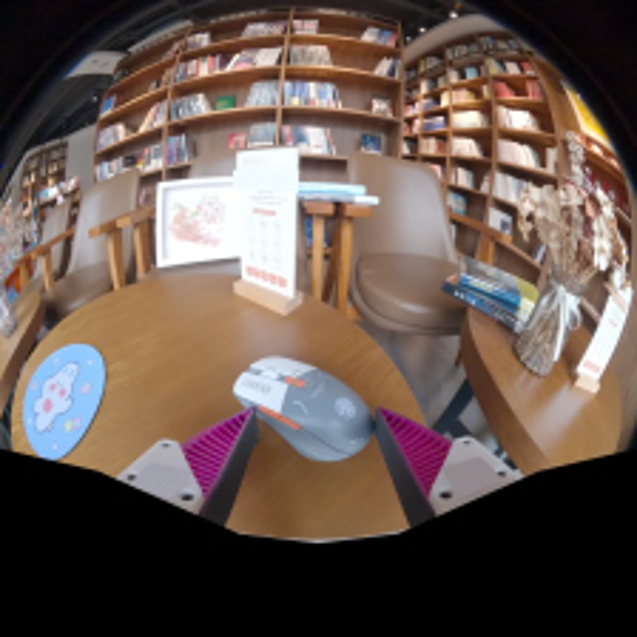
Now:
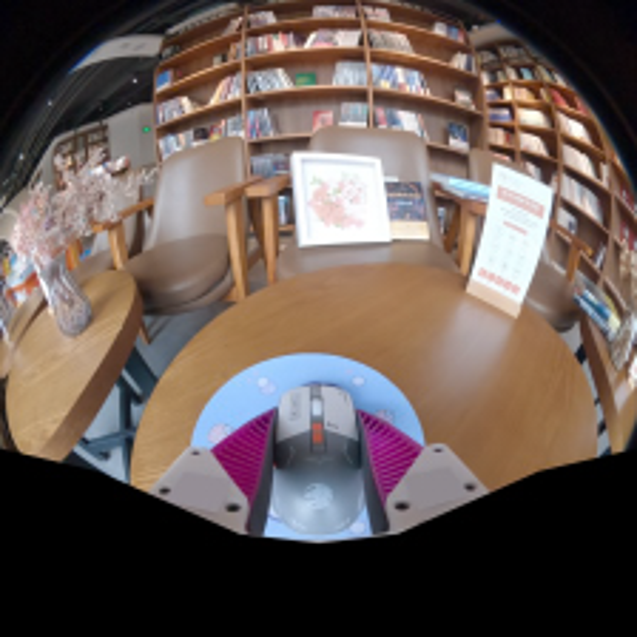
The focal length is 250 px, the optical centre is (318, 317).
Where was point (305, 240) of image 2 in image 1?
[162, 261]
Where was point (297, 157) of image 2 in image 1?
[160, 187]
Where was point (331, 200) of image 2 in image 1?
[188, 222]
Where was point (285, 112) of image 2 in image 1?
[204, 136]
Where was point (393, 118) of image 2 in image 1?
[300, 135]
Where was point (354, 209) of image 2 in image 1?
[210, 228]
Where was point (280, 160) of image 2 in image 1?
hidden
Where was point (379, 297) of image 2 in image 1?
[147, 303]
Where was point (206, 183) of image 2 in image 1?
[109, 213]
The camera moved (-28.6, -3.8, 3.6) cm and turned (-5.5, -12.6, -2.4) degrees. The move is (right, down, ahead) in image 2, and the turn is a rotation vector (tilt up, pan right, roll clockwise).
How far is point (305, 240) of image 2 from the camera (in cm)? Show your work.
Match in image 1: (162, 261)
Lens distortion: too large to triangulate
Depth ≈ 67.4 cm
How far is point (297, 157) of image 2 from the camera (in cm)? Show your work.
Match in image 1: (160, 187)
Lens distortion: too large to triangulate
Depth ≈ 60.4 cm
